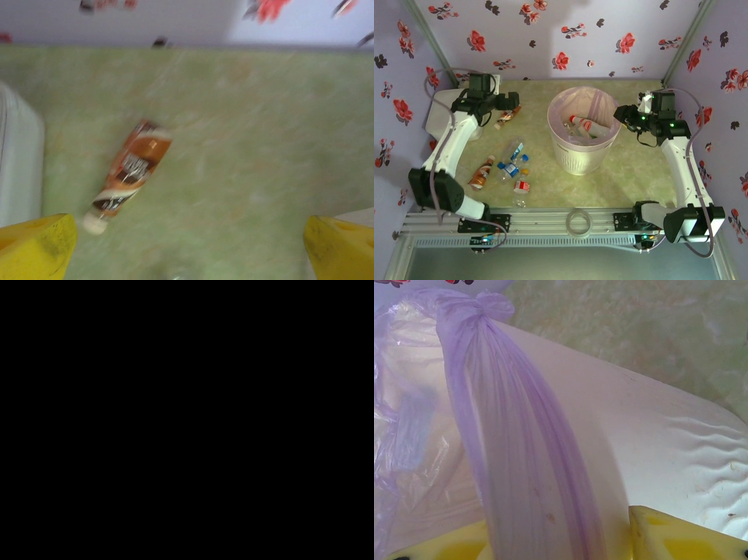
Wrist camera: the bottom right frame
From where this photo was taken, how far away is the pink liner at <515, 451>? Depth: 0.083 m.
distance camera the spot at <586, 295> Depth: 0.478 m.
Depth-wise, which is further back, the spot at <557, 504> or the spot at <747, 370>? The spot at <747, 370> is more distant.
